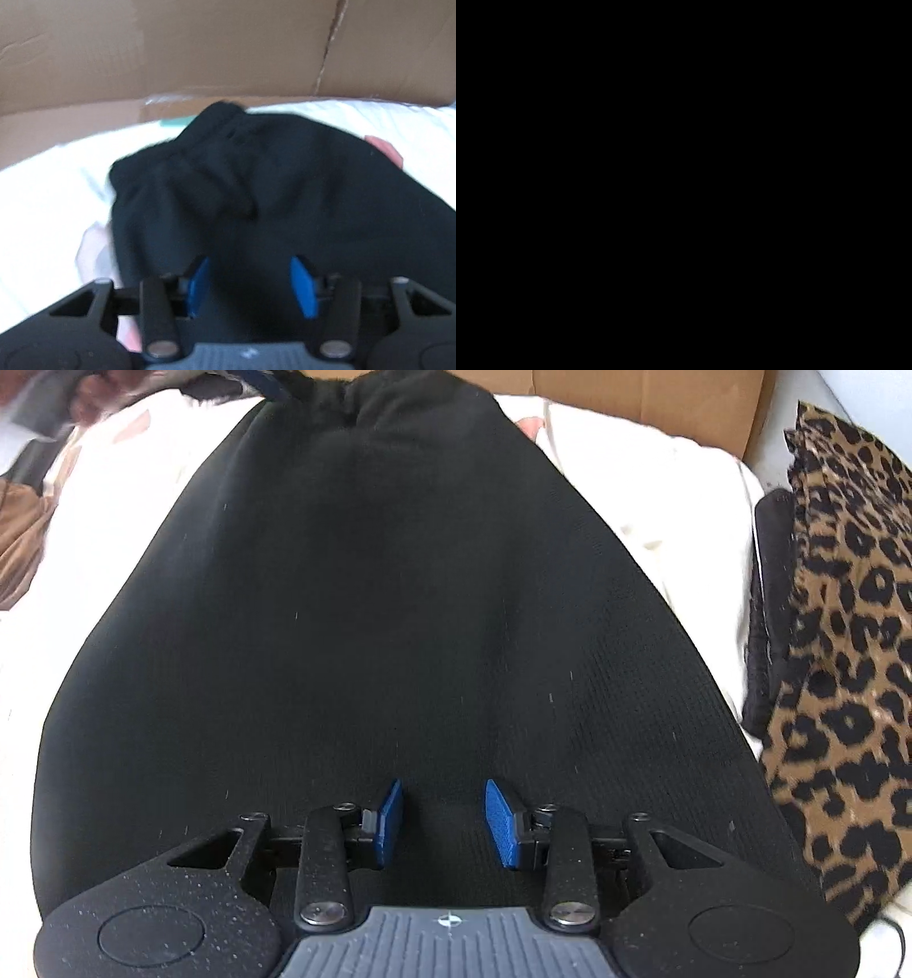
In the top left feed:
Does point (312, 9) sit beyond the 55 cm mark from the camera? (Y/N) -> N
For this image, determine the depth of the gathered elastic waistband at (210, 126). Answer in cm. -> About 23.8 cm from the camera.
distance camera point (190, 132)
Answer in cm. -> Estimated at 23.6 cm.
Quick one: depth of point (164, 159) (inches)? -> 9.0 in.
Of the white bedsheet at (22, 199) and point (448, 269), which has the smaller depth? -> Closer: point (448, 269)
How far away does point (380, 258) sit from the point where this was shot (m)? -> 0.213 m.
